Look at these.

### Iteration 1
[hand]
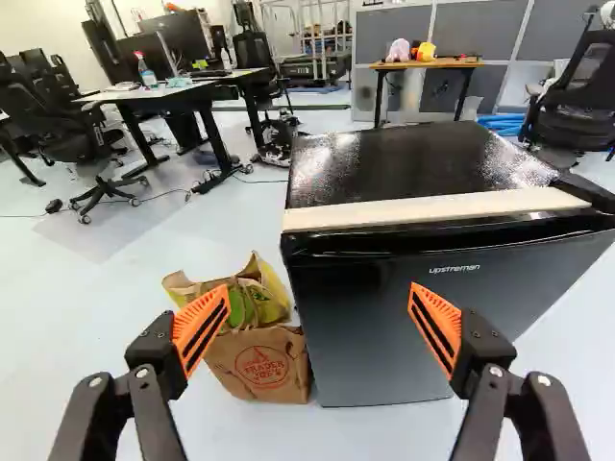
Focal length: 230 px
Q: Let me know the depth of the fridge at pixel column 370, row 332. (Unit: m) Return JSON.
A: {"value_m": 0.43}
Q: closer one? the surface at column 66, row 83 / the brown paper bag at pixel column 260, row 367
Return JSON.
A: {"value": "brown paper bag at pixel column 260, row 367"}
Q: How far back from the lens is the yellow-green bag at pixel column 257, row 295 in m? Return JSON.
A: {"value_m": 0.97}
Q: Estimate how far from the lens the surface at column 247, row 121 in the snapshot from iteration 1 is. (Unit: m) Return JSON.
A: {"value_m": 3.78}

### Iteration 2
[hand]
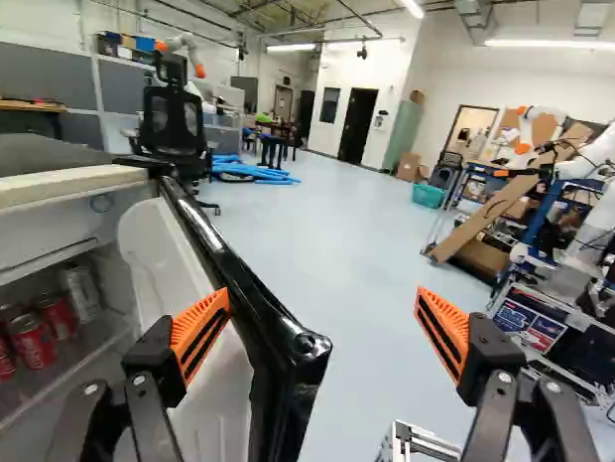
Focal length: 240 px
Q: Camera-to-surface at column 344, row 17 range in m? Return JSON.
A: {"value_m": 6.04}

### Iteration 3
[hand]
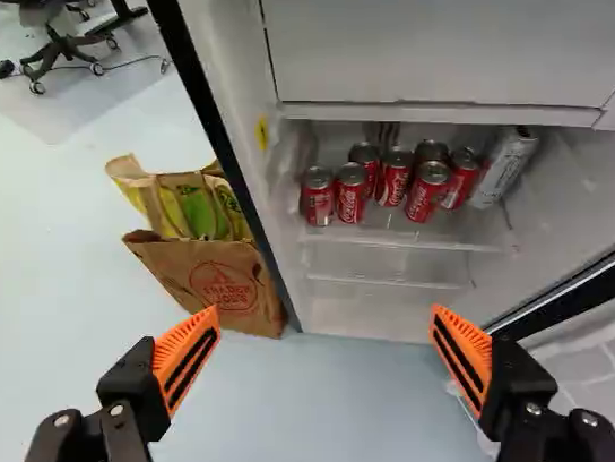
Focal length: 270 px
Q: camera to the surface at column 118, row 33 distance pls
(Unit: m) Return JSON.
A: {"value_m": 2.38}
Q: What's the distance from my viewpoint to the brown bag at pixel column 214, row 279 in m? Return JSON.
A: {"value_m": 0.66}

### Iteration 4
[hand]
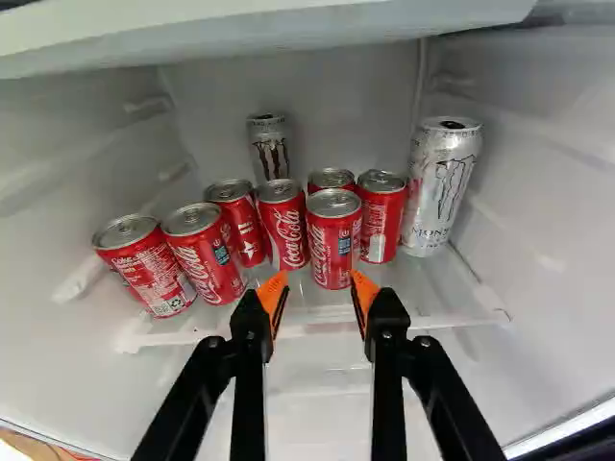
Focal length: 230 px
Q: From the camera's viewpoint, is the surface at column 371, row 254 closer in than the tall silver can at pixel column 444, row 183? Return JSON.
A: {"value": false}
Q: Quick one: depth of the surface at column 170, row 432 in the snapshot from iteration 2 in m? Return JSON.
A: {"value_m": 0.09}
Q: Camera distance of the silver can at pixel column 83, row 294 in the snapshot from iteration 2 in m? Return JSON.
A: {"value_m": 0.56}
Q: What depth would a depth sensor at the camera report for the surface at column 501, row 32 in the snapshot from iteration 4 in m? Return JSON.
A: {"value_m": 0.20}
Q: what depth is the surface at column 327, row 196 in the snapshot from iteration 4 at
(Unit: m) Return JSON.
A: {"value_m": 0.23}
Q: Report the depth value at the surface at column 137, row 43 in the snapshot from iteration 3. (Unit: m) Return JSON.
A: {"value_m": 2.21}
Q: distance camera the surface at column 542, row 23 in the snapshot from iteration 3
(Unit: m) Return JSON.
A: {"value_m": 0.22}
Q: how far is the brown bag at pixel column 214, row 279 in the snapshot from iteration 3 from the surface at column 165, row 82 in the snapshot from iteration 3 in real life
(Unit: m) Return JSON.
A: {"value_m": 1.64}
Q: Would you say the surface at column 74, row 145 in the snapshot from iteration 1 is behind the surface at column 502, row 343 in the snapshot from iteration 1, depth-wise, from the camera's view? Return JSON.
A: {"value": true}
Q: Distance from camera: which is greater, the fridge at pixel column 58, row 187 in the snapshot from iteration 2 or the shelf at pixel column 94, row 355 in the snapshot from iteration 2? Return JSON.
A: {"value": "shelf"}
